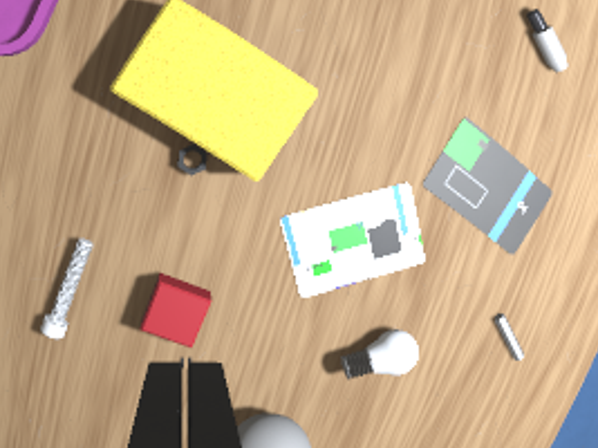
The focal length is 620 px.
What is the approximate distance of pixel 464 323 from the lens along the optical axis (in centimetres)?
41.5

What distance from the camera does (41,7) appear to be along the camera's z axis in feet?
1.030

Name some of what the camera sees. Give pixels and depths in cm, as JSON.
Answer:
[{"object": "card", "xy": [352, 240], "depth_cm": 38.7}, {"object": "bulb", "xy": [384, 357], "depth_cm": 38.0}, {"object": "block", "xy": [175, 310], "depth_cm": 35.2}, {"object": "bolt", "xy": [68, 290], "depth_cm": 34.7}, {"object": "sponge", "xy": [213, 88], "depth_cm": 31.8}, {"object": "nut", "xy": [200, 166], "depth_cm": 35.3}]

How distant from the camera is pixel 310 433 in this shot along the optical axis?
1.343 ft

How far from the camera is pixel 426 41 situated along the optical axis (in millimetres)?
373

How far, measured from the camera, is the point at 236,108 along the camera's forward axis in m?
0.323

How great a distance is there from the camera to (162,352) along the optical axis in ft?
1.241

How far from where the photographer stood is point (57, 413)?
1.220 ft

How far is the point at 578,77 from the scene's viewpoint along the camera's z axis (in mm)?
397
